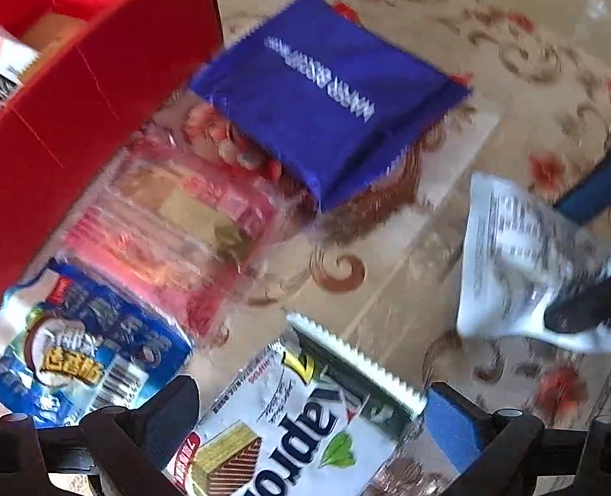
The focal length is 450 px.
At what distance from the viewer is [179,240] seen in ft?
0.522

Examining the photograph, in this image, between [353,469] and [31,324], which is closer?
[353,469]

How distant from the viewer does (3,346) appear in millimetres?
157

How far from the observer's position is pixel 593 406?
151mm

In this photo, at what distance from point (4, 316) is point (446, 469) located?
7.54 inches

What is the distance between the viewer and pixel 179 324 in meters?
0.153

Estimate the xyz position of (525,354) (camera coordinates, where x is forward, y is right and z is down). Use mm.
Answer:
(161, 88, 41)

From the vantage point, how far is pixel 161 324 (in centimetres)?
15.9

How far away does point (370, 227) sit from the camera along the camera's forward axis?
18.3 cm

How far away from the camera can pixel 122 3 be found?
155 millimetres

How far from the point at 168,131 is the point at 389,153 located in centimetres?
11.0

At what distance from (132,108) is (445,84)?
142 mm

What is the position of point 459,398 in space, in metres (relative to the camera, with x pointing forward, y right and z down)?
(0.116, 0.043, 0.042)

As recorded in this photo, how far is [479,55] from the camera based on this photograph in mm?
225

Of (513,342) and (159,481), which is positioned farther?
(513,342)

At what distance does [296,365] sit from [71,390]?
3.34 inches

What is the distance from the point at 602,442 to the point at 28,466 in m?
0.115

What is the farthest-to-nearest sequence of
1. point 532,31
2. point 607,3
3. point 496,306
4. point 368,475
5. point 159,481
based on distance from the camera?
point 607,3, point 532,31, point 496,306, point 368,475, point 159,481

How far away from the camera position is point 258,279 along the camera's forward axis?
0.176 metres

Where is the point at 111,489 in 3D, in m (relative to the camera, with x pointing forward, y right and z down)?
(0.070, -0.037, 0.044)

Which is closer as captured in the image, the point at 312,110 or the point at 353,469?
the point at 353,469

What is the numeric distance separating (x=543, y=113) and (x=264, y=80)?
0.146 meters

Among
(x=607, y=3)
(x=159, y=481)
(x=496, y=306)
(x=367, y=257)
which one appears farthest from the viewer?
(x=607, y=3)
